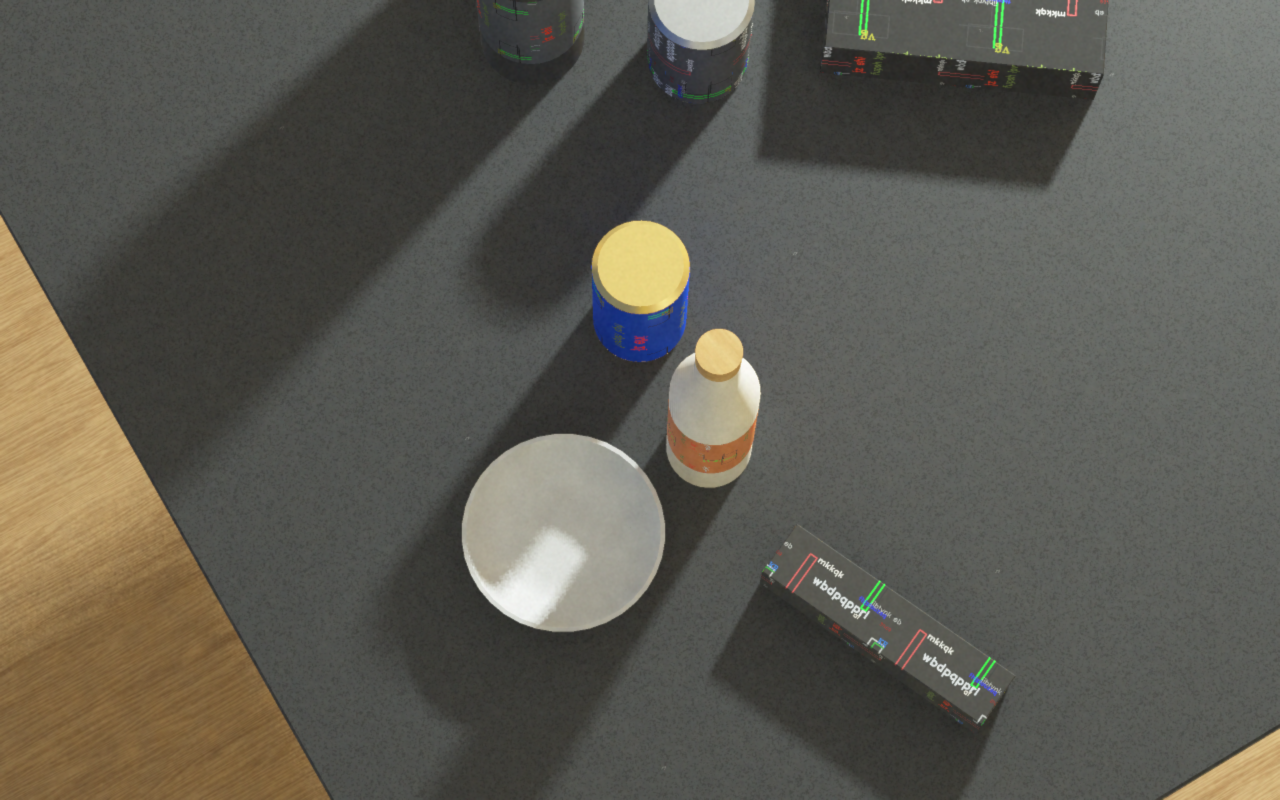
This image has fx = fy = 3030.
Prompt: Tell me the distance from the camera to the bowl at pixel (563,532).
a: 4.02 metres
b: 0.58 metres
c: 1.11 metres
d: 2.11 metres
Response: d

Prompt: Give me the depth of the can at pixel (640,290).
a: 2.03 metres
b: 1.03 metres
c: 4.01 metres
Response: a

Prompt: How far does the camera sit from pixel (76,254)?
a: 4.59 metres
b: 9.71 metres
c: 1.02 metres
d: 2.17 metres
Response: d

Prompt: How far back from the lens is the box at pixel (886,628)?
a: 4.53 metres
b: 0.94 metres
c: 2.06 metres
Response: c

Prompt: From the camera, how far is the bottle at pixel (712,412)?
a: 1.97 metres
b: 8.58 metres
c: 4.11 metres
Response: a

Prompt: distance camera pixel (1071,68)
a: 3.66 metres
b: 2.16 metres
Response: b

